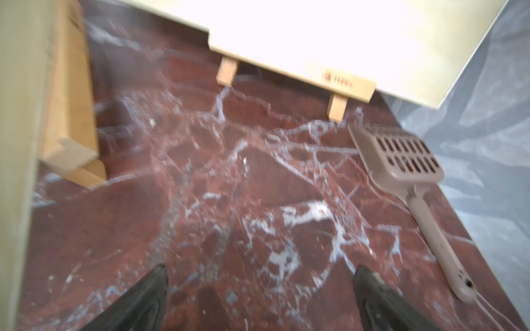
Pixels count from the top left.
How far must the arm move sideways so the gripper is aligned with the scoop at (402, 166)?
Right by 15.8 cm.

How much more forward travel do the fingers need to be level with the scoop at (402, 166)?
Around 12.4 cm.

